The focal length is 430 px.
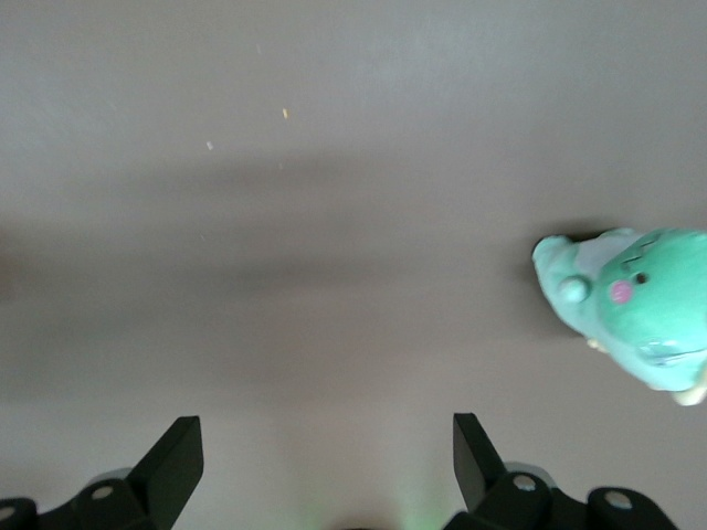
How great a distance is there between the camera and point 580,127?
0.40 metres

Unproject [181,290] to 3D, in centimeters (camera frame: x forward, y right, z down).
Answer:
(47.5, -19.5, 2.7)

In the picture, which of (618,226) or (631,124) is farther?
(618,226)

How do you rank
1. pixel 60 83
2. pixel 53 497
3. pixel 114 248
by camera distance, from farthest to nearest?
pixel 53 497, pixel 114 248, pixel 60 83

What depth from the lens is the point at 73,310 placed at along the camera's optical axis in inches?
19.24

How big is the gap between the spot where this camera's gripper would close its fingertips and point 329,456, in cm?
43.3

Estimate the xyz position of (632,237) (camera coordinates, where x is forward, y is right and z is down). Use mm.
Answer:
(351, 229, -24)

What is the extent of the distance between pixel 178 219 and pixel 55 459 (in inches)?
15.72

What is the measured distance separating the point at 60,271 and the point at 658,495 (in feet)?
2.60

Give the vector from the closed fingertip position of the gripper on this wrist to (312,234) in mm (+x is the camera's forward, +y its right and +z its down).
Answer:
(284, -35, -93)

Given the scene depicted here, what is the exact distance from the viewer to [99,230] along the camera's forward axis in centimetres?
45.3

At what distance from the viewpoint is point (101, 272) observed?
47.1 cm

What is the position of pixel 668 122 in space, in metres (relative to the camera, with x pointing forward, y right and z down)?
(0.398, 0.294, -0.136)

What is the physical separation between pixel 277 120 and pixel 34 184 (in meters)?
0.27

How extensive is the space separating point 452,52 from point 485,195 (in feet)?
0.45

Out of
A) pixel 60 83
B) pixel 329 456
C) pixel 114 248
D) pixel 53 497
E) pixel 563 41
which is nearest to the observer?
pixel 563 41

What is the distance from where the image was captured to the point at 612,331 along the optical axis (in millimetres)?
322

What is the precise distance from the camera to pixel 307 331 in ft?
1.60

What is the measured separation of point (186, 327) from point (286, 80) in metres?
0.29

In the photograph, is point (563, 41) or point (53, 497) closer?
point (563, 41)

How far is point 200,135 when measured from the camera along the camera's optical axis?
0.41 meters

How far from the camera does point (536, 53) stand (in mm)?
381

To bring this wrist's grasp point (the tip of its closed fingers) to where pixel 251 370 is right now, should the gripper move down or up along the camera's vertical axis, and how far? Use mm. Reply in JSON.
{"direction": "down", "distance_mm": 64}

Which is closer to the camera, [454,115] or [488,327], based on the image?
[454,115]

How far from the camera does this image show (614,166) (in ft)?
1.36

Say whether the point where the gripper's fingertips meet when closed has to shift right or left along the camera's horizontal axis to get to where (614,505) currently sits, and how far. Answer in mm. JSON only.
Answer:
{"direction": "right", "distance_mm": 67}

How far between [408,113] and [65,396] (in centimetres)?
53.3
